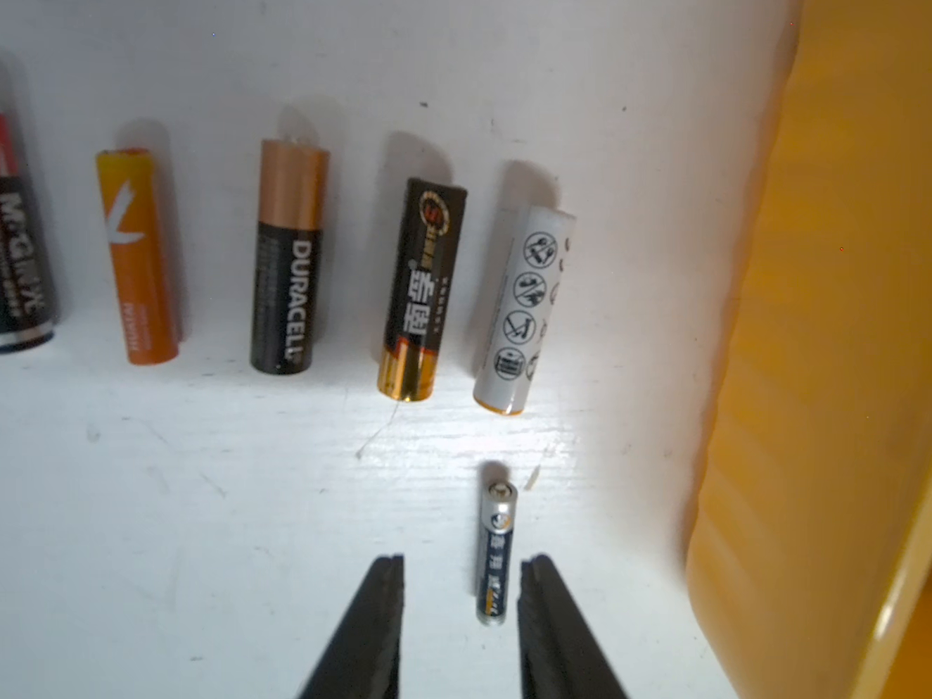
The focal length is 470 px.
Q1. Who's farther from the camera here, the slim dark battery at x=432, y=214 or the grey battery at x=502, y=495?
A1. The grey battery

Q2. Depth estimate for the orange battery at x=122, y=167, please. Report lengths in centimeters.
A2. 9.5 cm

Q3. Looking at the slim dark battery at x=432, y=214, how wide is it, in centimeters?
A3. 1.3 cm

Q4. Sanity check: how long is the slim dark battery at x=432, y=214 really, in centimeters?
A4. 4.8 cm

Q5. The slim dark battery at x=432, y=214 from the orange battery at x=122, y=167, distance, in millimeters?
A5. 62 mm

